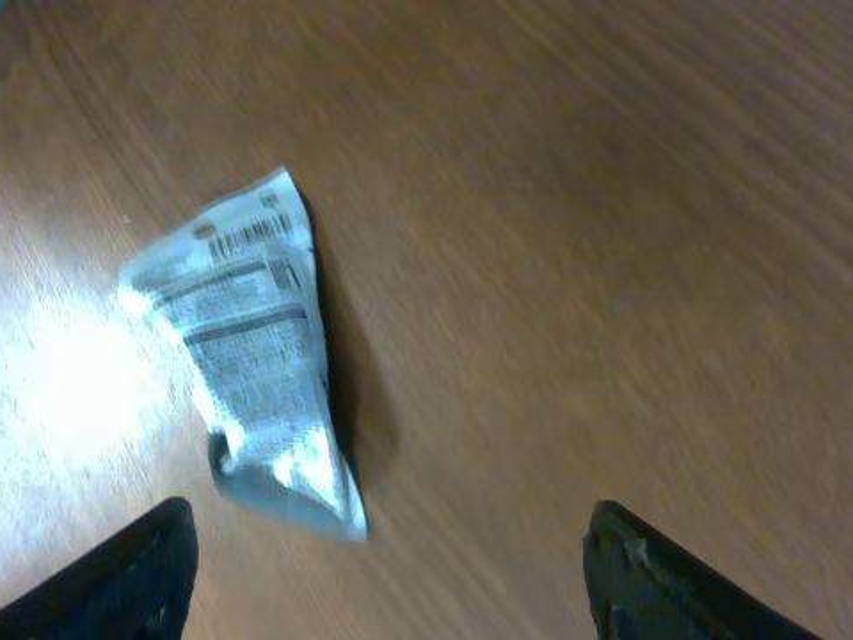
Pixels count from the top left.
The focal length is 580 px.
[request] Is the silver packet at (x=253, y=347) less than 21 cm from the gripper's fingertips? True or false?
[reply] true
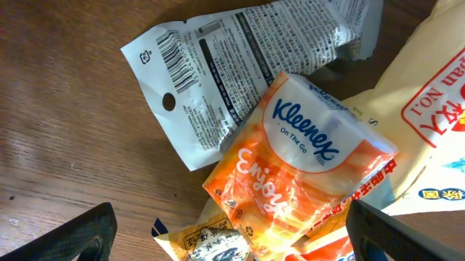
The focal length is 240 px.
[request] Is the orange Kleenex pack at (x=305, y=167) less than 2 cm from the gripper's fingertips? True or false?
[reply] false
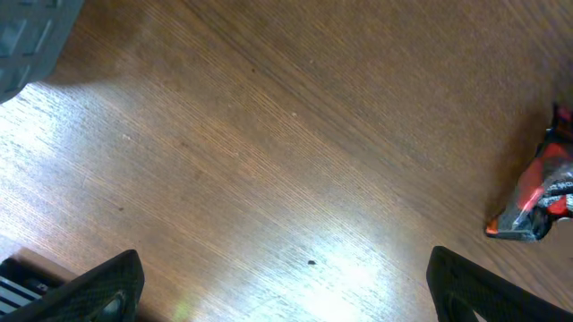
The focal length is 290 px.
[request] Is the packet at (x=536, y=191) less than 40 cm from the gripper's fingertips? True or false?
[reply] true
